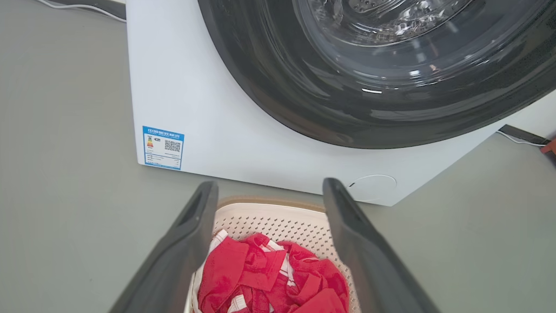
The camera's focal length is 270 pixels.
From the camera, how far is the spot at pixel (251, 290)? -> About 444 millimeters.
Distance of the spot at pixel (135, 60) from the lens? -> About 355 millimeters.
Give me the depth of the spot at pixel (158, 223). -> About 511 millimeters.
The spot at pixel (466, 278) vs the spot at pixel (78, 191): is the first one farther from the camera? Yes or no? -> Yes.
